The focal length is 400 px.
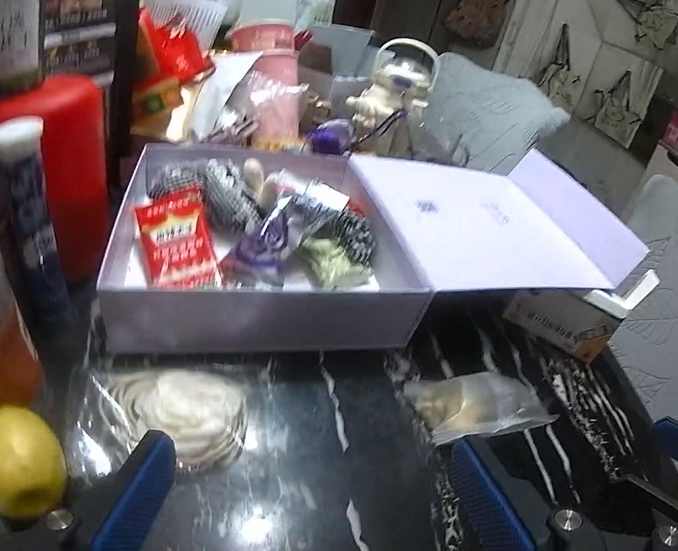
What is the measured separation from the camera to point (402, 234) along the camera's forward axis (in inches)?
12.83

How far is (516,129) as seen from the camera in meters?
0.663

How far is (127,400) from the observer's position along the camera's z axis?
0.653ft

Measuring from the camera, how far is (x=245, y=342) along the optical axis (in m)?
0.264

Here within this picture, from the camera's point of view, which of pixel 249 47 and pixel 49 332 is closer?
pixel 49 332

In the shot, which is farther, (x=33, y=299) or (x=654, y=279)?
(x=654, y=279)

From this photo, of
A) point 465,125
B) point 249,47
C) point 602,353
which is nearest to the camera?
point 602,353

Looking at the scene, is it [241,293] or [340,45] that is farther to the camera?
[340,45]

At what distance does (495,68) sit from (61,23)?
6.711 ft

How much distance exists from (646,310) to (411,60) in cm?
55.1

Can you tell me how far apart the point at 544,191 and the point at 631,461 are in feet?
1.057

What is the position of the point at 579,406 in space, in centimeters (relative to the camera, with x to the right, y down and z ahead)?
(22.5, 11.3, 31.1)

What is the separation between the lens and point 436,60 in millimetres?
533

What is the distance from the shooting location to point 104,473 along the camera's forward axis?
6.86 inches

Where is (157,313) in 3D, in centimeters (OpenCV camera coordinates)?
(-11.1, 2.1, 22.9)

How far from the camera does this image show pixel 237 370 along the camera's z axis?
0.257 m

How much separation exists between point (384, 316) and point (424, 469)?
10.9cm

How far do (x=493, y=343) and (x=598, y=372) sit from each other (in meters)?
0.145

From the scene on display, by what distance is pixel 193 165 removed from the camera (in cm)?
34.6

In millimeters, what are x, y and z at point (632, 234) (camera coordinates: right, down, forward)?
(306, -53, 338)

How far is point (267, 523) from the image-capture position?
18.3 centimetres

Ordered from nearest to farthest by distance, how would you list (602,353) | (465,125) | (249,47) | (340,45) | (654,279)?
(654,279) → (602,353) → (249,47) → (340,45) → (465,125)

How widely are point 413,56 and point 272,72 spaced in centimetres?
22.8
